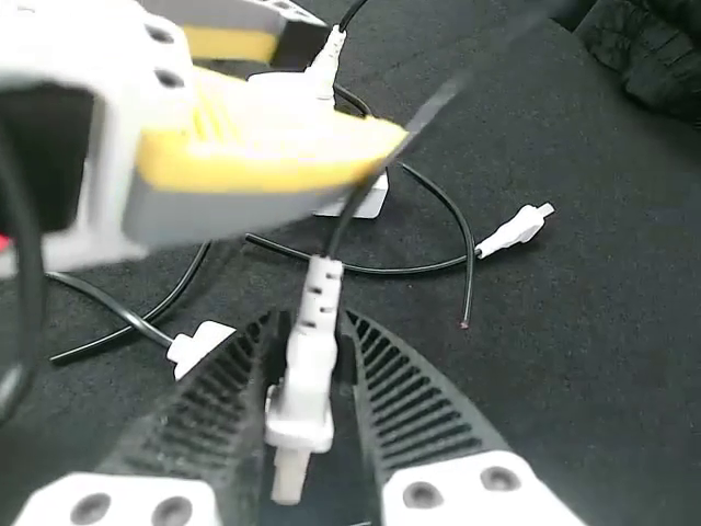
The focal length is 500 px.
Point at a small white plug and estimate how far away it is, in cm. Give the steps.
Position in the image: (519, 230)
Endpoints: (487, 256), (549, 204)
Size in the image = sqrt((549 - 487)^2 + (256 - 204)^2) = 81 px
Actual size: about 4.8 cm
Distance from the camera = focal length * actual size / size in the image = 500 * 4.8 / 81 = 29.6 cm
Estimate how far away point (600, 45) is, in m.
0.394
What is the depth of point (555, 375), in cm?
24.9
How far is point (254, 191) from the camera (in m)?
0.086
